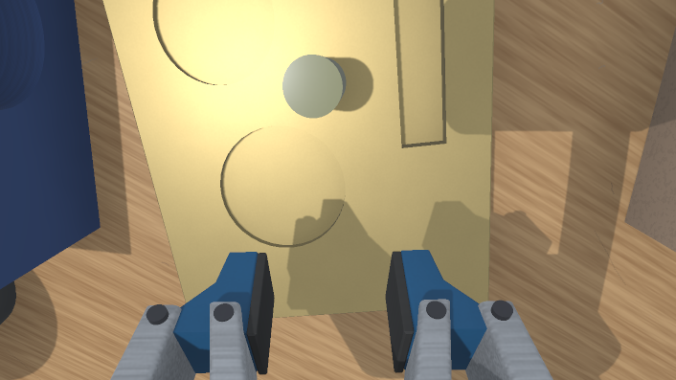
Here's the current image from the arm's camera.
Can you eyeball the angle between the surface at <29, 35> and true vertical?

About 85°.

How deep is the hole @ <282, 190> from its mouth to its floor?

About 0.3 cm.

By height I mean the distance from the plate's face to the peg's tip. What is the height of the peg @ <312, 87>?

About 3.4 cm.

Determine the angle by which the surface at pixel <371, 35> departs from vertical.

About 90°.

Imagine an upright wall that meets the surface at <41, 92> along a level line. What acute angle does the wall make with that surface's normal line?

About 90°.

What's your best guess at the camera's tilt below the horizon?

About 74°.

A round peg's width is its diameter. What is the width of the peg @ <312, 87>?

About 1.8 cm.

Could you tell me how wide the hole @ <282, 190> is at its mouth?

About 5.2 cm.

